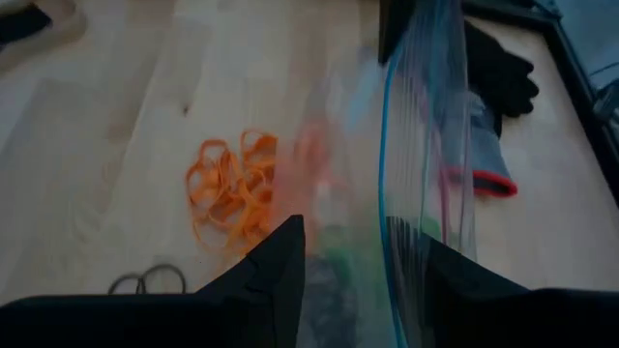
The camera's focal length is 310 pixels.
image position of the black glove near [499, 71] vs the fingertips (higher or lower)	higher
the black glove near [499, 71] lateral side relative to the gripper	right
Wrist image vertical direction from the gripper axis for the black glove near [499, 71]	up
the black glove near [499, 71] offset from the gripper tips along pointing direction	292 mm
